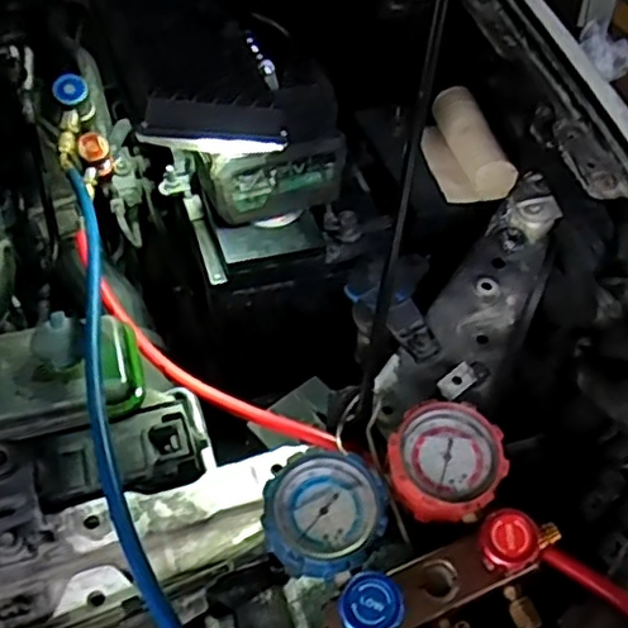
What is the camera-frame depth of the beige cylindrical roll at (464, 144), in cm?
76.0
